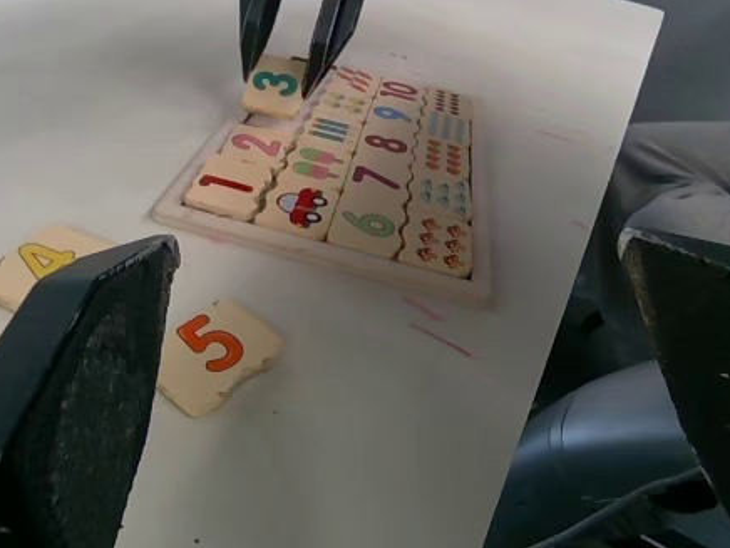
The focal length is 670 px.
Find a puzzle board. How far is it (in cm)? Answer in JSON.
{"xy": [367, 185], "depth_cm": 28.4}
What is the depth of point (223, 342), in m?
0.19
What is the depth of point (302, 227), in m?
0.25
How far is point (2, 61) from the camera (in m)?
0.32
